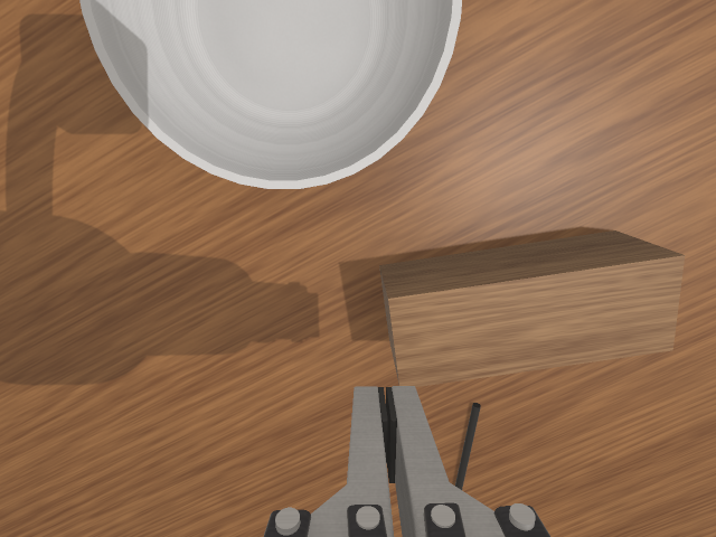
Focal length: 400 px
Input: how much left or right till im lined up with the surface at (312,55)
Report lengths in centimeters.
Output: left: 2.4 centimeters
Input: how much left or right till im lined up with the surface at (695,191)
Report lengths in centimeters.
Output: right: 14.1 centimeters
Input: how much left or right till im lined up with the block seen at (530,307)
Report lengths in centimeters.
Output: right: 5.6 centimeters
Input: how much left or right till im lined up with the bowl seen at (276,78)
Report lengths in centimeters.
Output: left: 3.7 centimeters
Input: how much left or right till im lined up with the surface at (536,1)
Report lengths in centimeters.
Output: right: 6.0 centimeters
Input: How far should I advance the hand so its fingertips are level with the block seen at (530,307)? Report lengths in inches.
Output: 1.2 inches
